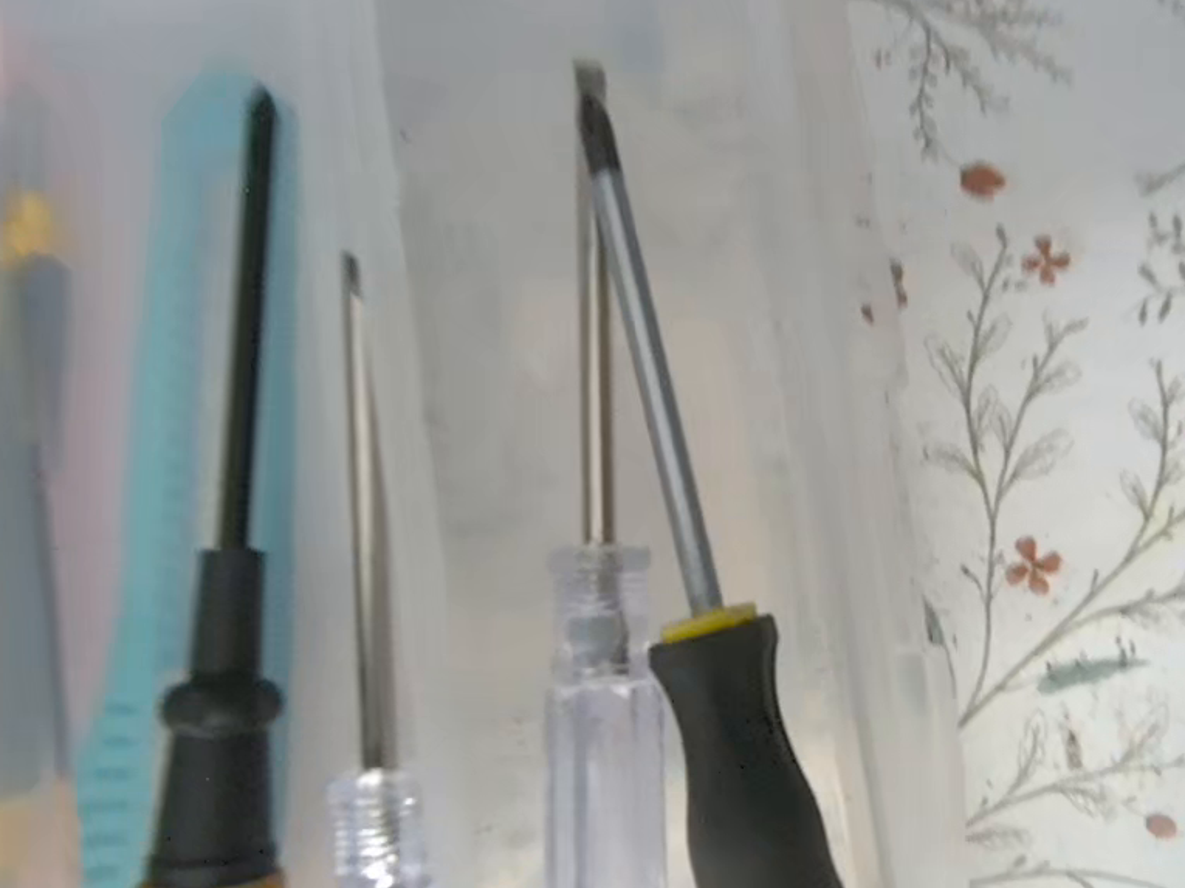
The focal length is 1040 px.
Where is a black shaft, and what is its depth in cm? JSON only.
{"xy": [264, 112], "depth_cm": 16.0}
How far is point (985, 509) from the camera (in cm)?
27.4
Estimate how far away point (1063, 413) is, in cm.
27.6
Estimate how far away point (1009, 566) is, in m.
0.272
